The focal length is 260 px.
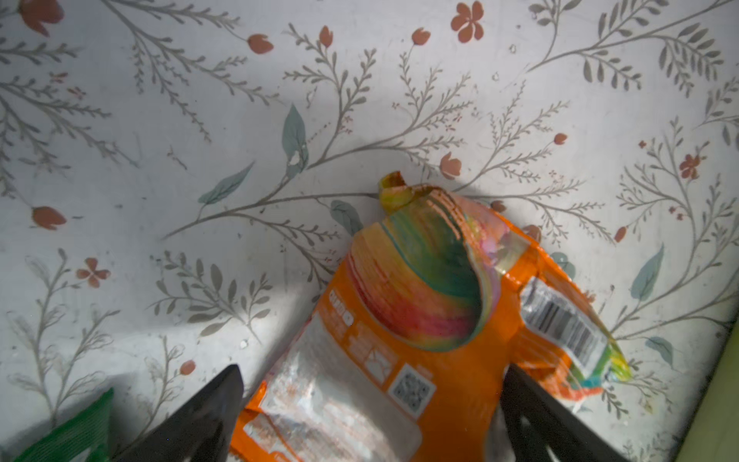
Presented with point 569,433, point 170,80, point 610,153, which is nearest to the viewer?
point 569,433

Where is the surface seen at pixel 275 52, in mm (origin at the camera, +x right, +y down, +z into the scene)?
(-40, -71, 110)

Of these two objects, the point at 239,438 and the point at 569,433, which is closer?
the point at 569,433

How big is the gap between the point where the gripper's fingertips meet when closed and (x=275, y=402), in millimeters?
48

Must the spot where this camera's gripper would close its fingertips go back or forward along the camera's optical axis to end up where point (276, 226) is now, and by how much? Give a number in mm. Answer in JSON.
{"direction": "forward", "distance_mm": 24}

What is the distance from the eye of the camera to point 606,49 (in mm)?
127

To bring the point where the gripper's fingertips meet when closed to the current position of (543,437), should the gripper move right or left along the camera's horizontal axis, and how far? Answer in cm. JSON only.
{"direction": "right", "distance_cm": 4.9}

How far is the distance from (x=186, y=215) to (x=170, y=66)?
5.7cm

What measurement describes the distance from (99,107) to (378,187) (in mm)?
118

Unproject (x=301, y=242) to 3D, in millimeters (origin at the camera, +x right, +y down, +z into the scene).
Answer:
(-32, 5, 121)

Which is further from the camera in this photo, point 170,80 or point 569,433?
point 170,80

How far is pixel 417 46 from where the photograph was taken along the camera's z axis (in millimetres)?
116

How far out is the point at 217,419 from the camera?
80mm

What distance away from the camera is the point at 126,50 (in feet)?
0.339

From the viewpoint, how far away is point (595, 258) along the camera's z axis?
14.0cm

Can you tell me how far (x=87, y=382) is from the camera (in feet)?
0.384

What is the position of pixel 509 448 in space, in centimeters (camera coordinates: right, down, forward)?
(4.7, 6.8, 8.7)

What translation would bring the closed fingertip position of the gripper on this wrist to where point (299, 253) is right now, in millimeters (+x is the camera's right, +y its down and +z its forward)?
(-32, -41, 27)

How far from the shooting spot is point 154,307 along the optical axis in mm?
117

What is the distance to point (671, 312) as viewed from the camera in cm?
15.1

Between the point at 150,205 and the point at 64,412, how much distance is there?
0.098m

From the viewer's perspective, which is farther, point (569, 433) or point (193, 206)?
point (193, 206)

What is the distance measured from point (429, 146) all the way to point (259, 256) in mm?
93

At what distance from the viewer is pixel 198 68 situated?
0.107 metres

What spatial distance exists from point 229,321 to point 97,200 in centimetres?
7.2

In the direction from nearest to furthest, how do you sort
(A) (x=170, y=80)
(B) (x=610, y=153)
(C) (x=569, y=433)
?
1. (C) (x=569, y=433)
2. (A) (x=170, y=80)
3. (B) (x=610, y=153)

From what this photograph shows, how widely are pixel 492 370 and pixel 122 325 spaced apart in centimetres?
15.5
